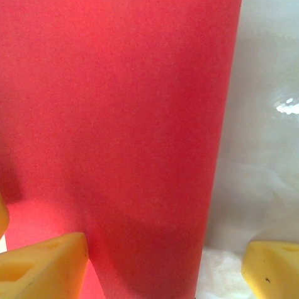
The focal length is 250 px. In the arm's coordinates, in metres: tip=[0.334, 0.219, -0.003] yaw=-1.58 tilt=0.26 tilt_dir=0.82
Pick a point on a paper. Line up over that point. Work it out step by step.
Paper: pixel (108, 123)
Spot straight below the gripper: (172, 244)
Offset right in the image ≈ -0.016 m
Offset up in the image ≈ 0.048 m
Image right, in the arm's axes = (cos(yaw), sin(yaw)) = (cos(-1.58), sin(-1.58)) = (-0.009, -1.000)
Image up, in the arm's axes = (-sin(yaw), cos(yaw)) = (1.000, -0.009)
Move = offset right × image right + offset up × image up = -0.016 × (-0.009, -1.000) + 0.048 × (1.000, -0.009) = (0.048, 0.016) m
Goal = tip + move = (0.334, 0.219) + (0.048, 0.016) = (0.382, 0.235) m
Length of the move = √(0.048² + 0.016²) = 0.051 m
Lined up before moving (within 0.02 m)? 0.051 ≥ 0.02, so no
